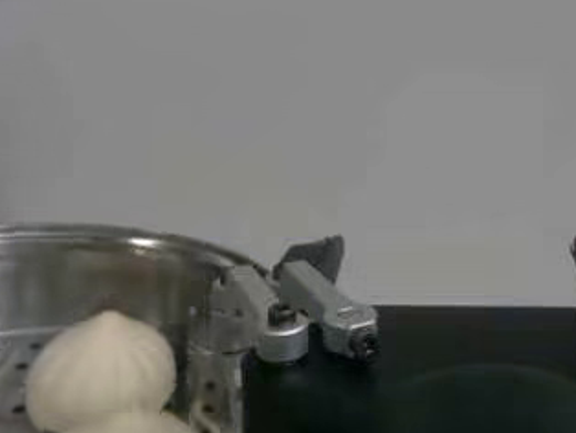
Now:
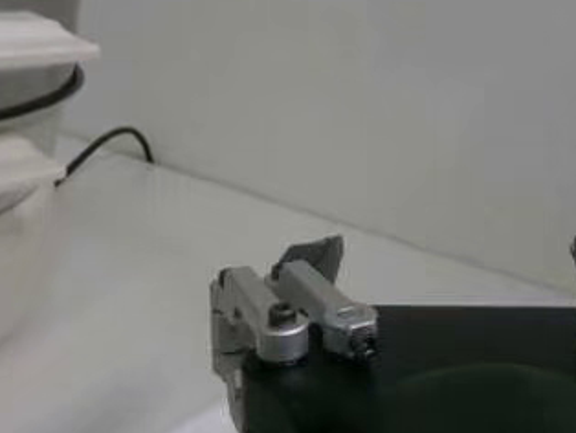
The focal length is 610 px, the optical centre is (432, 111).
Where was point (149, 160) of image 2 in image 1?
hidden
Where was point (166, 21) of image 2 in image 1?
[348, 262]
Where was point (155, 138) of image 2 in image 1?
hidden
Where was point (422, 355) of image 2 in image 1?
on the gripper
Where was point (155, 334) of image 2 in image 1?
out of view
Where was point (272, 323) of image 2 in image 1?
on the gripper
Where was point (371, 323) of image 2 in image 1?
on the gripper
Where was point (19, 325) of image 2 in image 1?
out of view
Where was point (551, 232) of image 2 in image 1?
out of view
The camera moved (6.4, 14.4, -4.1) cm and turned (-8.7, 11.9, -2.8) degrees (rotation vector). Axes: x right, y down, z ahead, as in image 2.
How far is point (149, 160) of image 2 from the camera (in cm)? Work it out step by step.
Match in image 1: hidden, so can't triangulate
Estimated depth: about 64.2 cm
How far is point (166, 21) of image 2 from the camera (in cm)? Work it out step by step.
Match in image 1: (348, 262)
Lens distortion: small
With the camera's turn undone = (348, 262) rotated by (8.7, -11.9, 2.8) degrees = (212, 164)
Shift in y = 164 - 21 = 143 px
Pixels from centre = 164 - 111 = 53 px
Depth = (focal length * move down - pixels from centre * move ahead) / shift = (610 * 14.4 - 53 * (-4.1)) / 143 = (8784 - (-217.3)) / 143 = 9001.3 / 143 = 62.9 cm
